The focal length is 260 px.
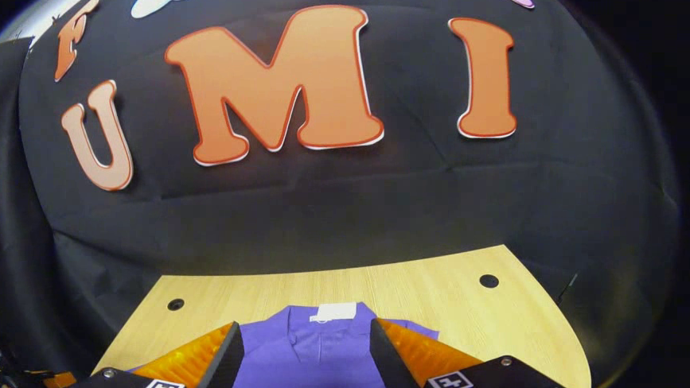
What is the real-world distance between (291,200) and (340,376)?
1.286ft

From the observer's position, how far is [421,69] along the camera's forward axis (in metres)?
0.382

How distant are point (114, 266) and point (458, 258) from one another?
3.630ft

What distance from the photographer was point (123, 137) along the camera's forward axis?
378 millimetres

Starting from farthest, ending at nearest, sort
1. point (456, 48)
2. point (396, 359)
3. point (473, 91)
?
point (473, 91) → point (456, 48) → point (396, 359)

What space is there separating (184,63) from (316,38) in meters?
0.231

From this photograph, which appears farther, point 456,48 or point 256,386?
point 456,48

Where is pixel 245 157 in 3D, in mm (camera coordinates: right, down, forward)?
(-181, -81, 446)

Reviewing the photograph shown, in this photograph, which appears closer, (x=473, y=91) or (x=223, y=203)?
(x=473, y=91)

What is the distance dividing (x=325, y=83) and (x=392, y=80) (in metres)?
0.112

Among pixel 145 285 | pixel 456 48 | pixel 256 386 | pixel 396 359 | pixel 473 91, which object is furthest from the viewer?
pixel 145 285

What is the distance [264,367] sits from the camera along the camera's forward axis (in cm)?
33.7

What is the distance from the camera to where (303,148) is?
448mm

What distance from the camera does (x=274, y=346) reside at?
0.393 m

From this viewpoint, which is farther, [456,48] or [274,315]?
[274,315]

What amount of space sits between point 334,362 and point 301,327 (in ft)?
0.422

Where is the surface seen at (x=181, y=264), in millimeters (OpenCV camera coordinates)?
(-460, 223, 597)

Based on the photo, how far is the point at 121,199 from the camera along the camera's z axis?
0.454 metres

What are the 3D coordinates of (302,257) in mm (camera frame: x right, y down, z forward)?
(-105, 179, 617)

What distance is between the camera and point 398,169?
0.492m

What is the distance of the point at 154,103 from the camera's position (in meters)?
0.359

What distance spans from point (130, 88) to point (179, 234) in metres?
0.417

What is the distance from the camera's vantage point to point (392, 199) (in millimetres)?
535
